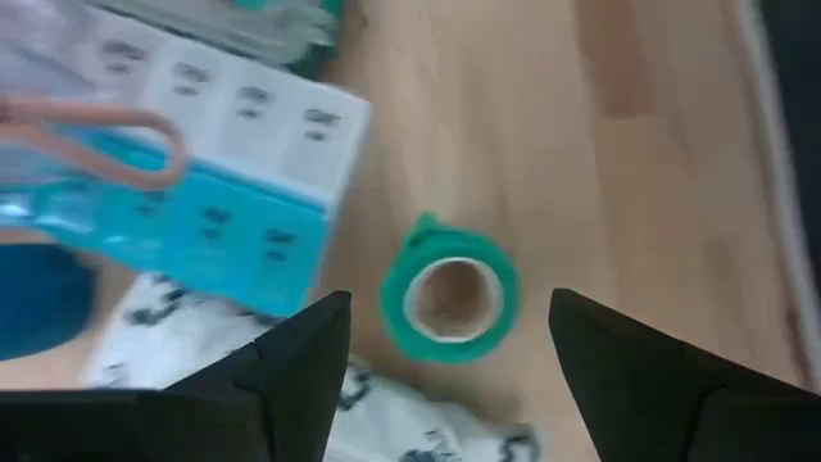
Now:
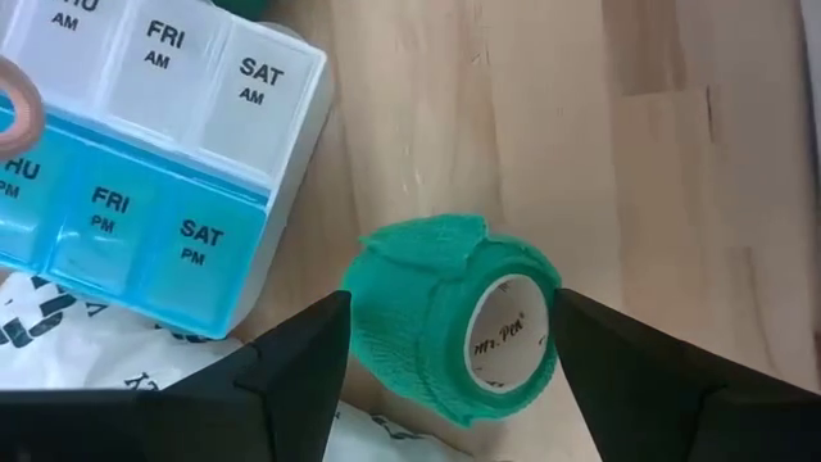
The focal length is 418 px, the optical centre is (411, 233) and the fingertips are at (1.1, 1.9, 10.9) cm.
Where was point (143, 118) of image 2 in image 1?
[237, 155]
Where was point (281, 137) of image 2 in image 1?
[336, 164]
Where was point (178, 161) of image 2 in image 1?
[262, 184]
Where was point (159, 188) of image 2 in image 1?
[248, 205]
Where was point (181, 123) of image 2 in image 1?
[264, 158]
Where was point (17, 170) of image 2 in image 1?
[148, 197]
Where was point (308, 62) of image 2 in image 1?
[357, 108]
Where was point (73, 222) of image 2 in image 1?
[187, 233]
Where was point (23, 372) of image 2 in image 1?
[150, 346]
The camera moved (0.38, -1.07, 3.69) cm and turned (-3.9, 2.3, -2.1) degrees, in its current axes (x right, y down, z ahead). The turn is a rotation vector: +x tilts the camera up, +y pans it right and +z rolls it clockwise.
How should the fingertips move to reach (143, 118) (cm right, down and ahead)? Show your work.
Same point in image 1: (237, 155)
Lens distortion: small
Corrected for the turn = (237, 155) rotated by (3.9, -2.3, 2.1) degrees = (218, 117)
Shift in x = 218 − 143 = 75 px
Pixels from centre = 218 − 411 = -193 px
Depth = (focal length × move right − pixels from centre × move ahead) ÷ shift = (418 × 0.38 − (-193) × 3.69) ÷ 75 = (158.84 − (-712.17)) ÷ 75 = 871.01 ÷ 75 = 11.6 cm
Right of the camera ≈ -7.6 cm
Down from the camera ≈ -3.2 cm
Offset = (right, down, depth) − fingertips = (-7.6, -3.2, 11.6) − (1.1, 1.9, 10.9) = (-8.7, -5.1, 0.7) cm
Between the fingers? no
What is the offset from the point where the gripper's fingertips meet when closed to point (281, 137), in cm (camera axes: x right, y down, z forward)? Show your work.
Same point in image 1: (336, 164)
Lens distortion: small
Corrected for the turn = (336, 164) rotated by (3.9, -2.3, 2.1) degrees = (321, 131)
Shift in x = 321 − 281 = 40 px
Pixels from centre = 321 − 411 = -90 px
Depth = (focal length × move right − pixels from centre × move ahead) ÷ shift = (418 × 0.38 − (-90) × 3.69) ÷ 40 = (158.84 − (-332.1)) ÷ 40 = 490.94 ÷ 40 = 12.3 cm
Right of the camera = (x − centre x) × depth ÷ focal length = (281 − 411) × 12.3 ÷ 418 = -3.8 cm
Down from the camera = (y − centre y) × depth ÷ focal length = (137 − 233) × 12.3 ÷ 418 = -2.8 cm
Offset = (right, down, depth) − fingertips = (-3.8, -2.8, 12.3) − (1.1, 1.9, 10.9) = (-4.9, -4.7, 1.4) cm
Between the fingers? no
